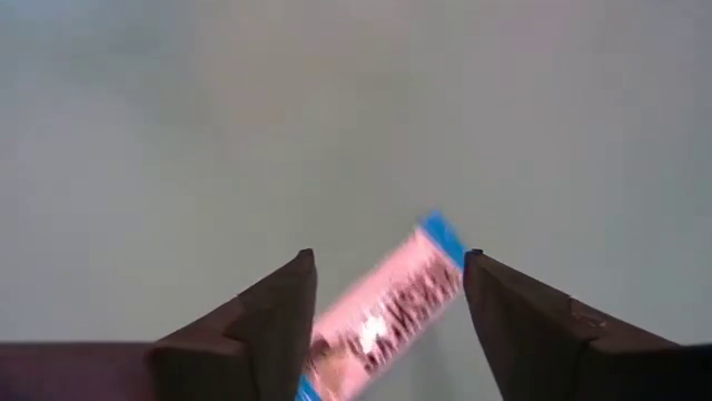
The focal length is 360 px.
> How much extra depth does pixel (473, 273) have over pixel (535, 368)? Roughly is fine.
It's 3 cm farther away.
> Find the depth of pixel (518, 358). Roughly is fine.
Estimated at 8 cm.
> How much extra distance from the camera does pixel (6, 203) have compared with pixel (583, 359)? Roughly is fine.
By about 10 cm.
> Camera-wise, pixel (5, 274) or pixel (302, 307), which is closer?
Pixel (302, 307) sits closer.
